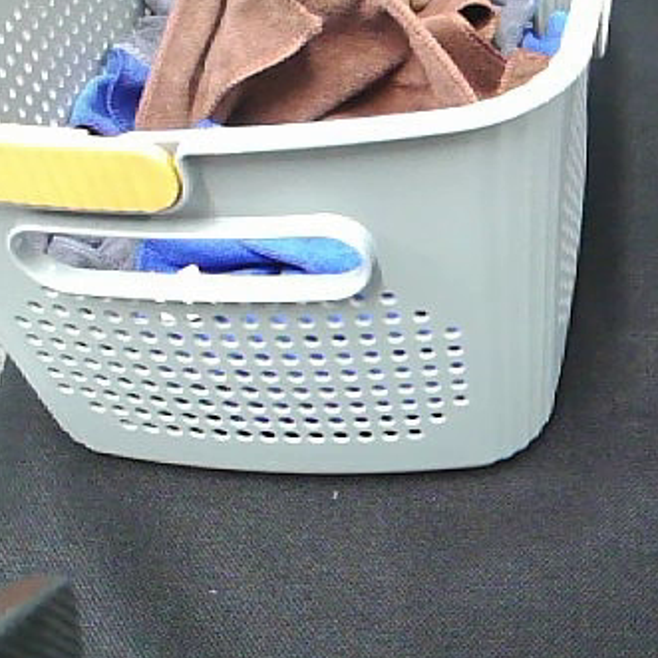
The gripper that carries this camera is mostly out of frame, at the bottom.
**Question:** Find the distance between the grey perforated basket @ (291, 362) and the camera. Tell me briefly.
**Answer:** The camera is 364 mm from the grey perforated basket.

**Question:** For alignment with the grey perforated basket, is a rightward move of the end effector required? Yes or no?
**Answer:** no

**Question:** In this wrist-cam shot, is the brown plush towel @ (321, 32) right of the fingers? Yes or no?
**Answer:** no

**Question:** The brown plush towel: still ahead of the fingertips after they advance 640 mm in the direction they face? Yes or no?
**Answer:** no

